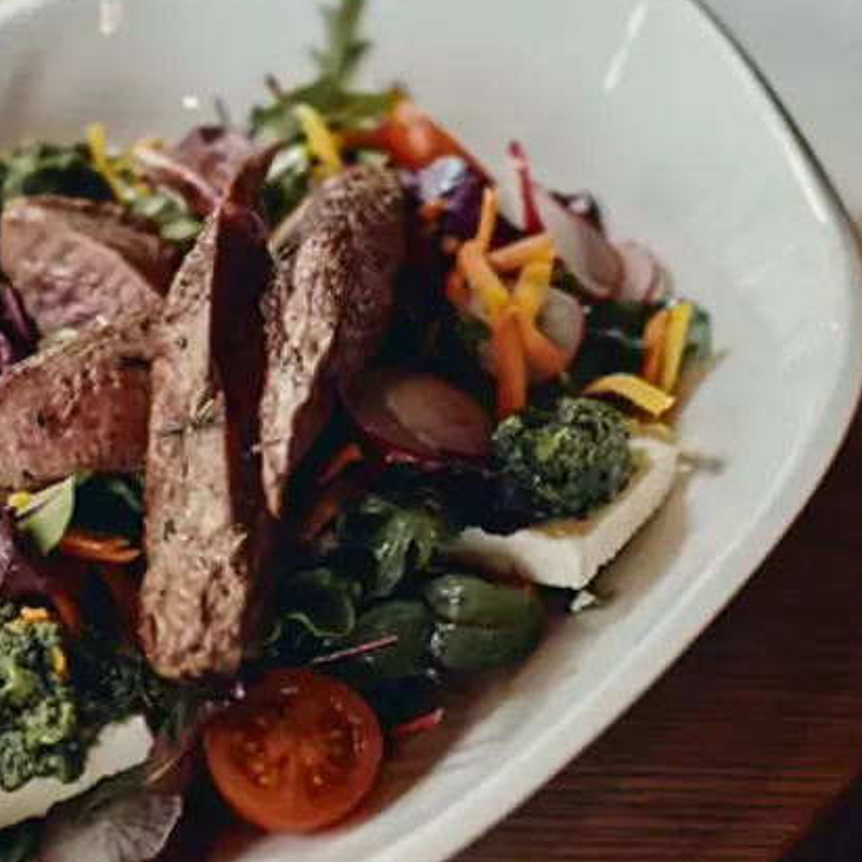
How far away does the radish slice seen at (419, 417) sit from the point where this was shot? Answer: 23.7 in
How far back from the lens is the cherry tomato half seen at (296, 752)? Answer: 22.5 in
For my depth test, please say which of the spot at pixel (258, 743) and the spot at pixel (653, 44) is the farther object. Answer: the spot at pixel (653, 44)
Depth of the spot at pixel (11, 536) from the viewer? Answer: 23.0 in
